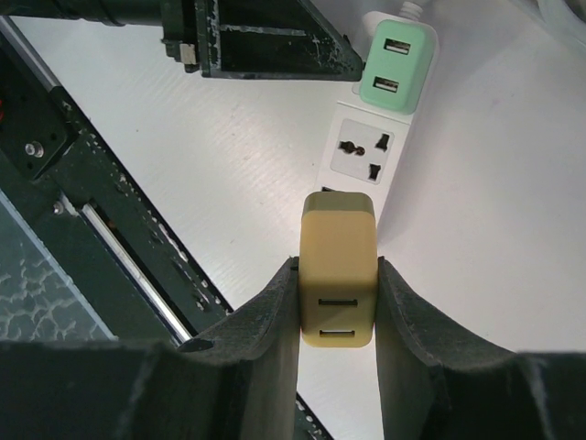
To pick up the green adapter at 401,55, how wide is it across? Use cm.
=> around 3.0 cm
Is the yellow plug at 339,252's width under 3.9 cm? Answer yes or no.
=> yes
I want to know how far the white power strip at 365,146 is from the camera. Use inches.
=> around 9.7 in
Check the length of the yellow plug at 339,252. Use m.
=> around 0.054 m
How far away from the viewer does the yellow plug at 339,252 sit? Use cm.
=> around 12.7 cm
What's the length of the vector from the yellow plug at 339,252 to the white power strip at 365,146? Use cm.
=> around 13.2 cm
